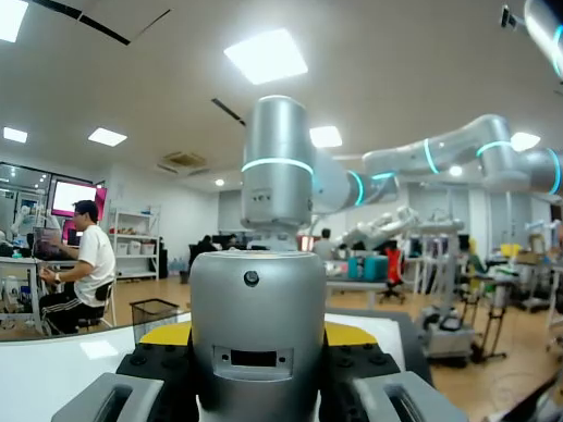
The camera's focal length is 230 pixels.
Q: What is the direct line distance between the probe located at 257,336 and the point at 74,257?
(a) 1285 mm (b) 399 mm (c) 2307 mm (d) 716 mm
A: c
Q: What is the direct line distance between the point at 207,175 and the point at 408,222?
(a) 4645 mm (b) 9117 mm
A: a
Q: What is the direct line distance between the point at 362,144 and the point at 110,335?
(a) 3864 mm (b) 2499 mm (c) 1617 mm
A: a
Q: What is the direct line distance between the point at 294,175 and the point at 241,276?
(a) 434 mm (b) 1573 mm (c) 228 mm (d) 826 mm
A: c
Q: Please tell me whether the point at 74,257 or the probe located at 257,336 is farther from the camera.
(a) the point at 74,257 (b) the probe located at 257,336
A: a
